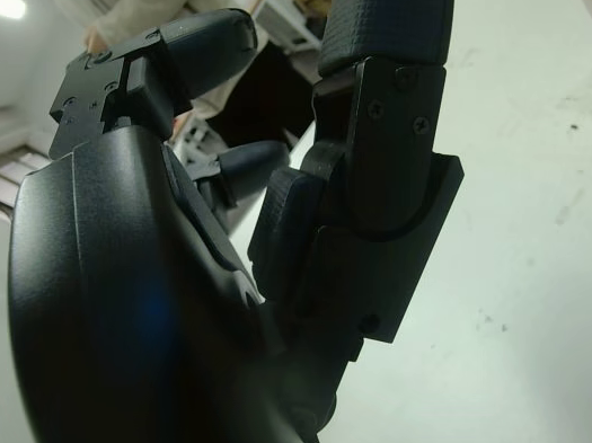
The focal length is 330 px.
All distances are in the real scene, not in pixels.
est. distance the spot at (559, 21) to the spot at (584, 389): 24.1 cm
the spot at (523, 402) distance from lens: 15.9 cm
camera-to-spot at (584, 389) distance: 14.5 cm
